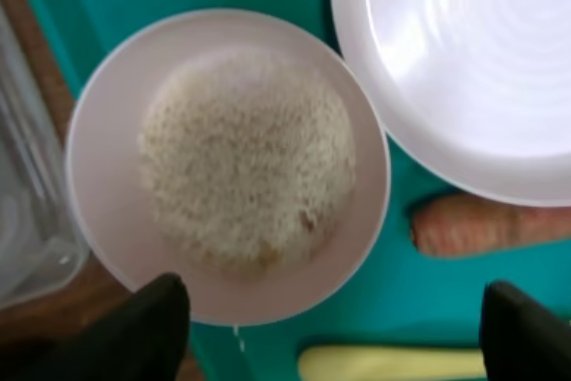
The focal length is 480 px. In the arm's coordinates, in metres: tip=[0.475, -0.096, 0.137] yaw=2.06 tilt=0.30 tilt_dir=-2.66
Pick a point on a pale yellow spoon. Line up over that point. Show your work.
Pale yellow spoon: pixel (337, 365)
Where the gripper would land: (334, 169)
Error right in the picture ≈ 0.002 m
Error up in the picture ≈ -0.098 m
Picture right, in the arm's axes = (cos(yaw), sin(yaw)) = (cos(2.06), sin(2.06)) = (-0.470, 0.883)
Picture up, in the arm's axes = (-sin(yaw), cos(yaw)) = (-0.883, -0.470)
Move = error right · picture right + error up · picture up = 0.002 · (-0.470, 0.883) + (-0.098) · (-0.883, -0.470) = (0.086, 0.048) m
Target = tip + move = (0.475, -0.096) + (0.086, 0.048) = (0.561, -0.048) m
Distance to move = √(0.086² + 0.048²) = 0.098 m
Lined up before the move (within 0.02 m)? 0.098 ≥ 0.02, so no
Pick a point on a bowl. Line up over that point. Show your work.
Bowl: pixel (116, 197)
Where the gripper would land: (334, 169)
Error right in the picture ≈ -0.086 m
Error up in the picture ≈ -0.006 m
Picture right, in the arm's axes = (cos(yaw), sin(yaw)) = (cos(2.06), sin(2.06)) = (-0.470, 0.883)
Picture up, in the arm's axes = (-sin(yaw), cos(yaw)) = (-0.883, -0.470)
Move = error right · picture right + error up · picture up = -0.086 · (-0.470, 0.883) + (-0.006) · (-0.883, -0.470) = (0.046, -0.073) m
Target = tip + move = (0.475, -0.096) + (0.046, -0.073) = (0.521, -0.169) m
Distance to move = √(0.046² + (-0.073)²) = 0.086 m
Lined up before the move (within 0.02 m)? 0.086 ≥ 0.02, so no
